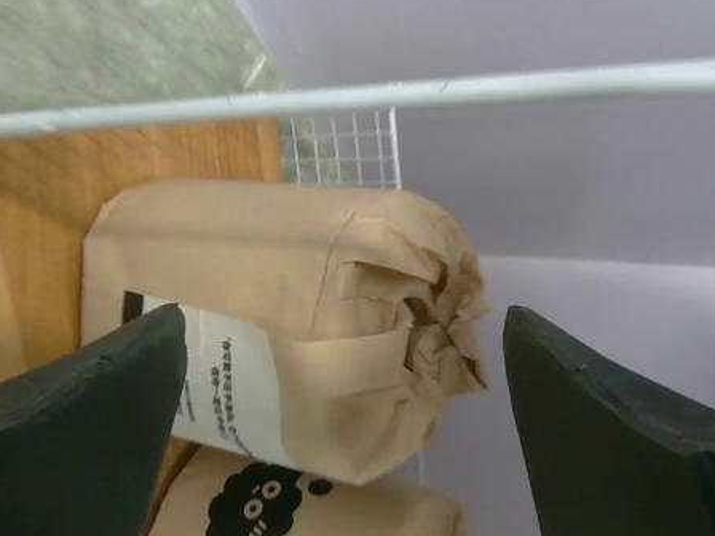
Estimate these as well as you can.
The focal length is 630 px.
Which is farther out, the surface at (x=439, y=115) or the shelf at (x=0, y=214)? surface at (x=439, y=115)
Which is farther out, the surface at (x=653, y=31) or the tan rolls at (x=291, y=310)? surface at (x=653, y=31)
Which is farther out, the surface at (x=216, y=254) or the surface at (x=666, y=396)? surface at (x=216, y=254)
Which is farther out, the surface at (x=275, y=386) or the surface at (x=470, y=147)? surface at (x=470, y=147)
